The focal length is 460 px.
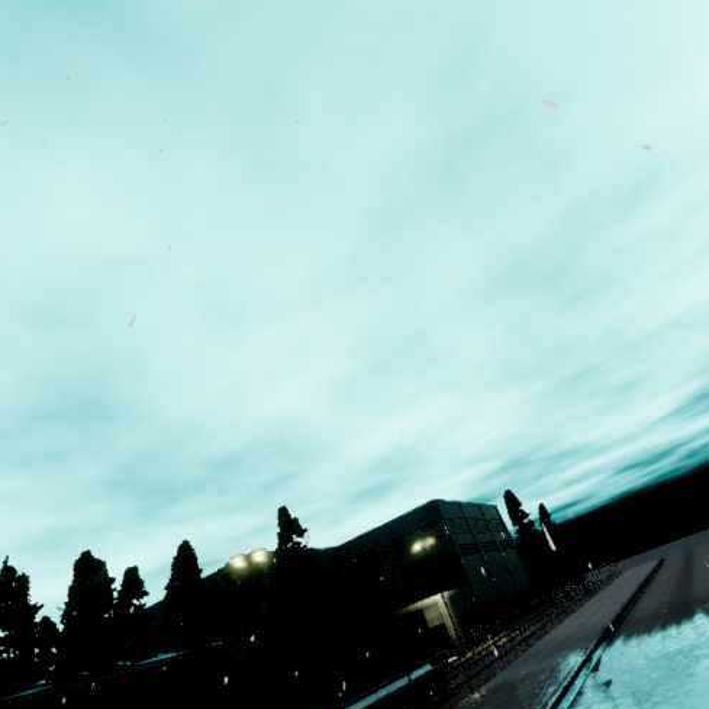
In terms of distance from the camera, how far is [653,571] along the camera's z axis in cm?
5473

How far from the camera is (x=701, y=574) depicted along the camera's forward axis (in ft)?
122

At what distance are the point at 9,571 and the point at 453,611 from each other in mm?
40112

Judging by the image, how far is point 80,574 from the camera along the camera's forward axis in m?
38.6

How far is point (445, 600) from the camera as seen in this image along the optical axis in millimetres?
45550

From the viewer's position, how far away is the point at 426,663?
23.3 m

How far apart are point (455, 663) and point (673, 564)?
36.2 m

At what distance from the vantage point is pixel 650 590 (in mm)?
39152

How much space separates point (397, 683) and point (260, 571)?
22963mm

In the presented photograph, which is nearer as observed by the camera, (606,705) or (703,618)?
(606,705)

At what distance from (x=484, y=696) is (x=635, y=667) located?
21.8 feet

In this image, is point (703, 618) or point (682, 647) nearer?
point (682, 647)

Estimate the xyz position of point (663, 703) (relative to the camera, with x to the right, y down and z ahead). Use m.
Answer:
(8.35, 9.49, 12.68)

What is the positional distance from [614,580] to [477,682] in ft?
171

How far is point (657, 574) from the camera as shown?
167 ft

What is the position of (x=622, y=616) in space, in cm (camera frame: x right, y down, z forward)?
(1720, 1691, 3006)

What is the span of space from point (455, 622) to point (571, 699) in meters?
32.2

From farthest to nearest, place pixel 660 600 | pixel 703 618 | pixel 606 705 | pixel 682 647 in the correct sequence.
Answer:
pixel 660 600 → pixel 703 618 → pixel 682 647 → pixel 606 705

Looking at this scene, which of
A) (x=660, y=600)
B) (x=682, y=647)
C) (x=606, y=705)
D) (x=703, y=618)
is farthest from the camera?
(x=660, y=600)

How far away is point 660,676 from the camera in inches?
598

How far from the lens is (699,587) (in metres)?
30.7

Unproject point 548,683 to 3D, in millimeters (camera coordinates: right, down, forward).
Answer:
(7685, 13091, 18477)
